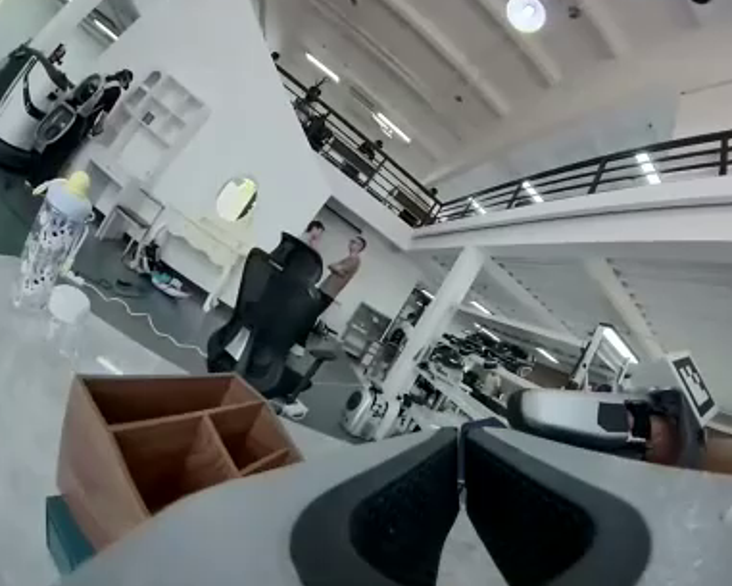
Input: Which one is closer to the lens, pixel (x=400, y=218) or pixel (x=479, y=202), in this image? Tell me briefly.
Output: Pixel (x=479, y=202), I think.
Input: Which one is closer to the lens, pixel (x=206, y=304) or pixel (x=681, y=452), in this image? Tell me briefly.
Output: Pixel (x=681, y=452), I think.
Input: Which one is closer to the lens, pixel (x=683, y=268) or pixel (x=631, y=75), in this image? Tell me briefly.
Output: Pixel (x=683, y=268), I think.
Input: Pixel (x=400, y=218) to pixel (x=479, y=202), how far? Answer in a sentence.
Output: They're about 161 cm apart.
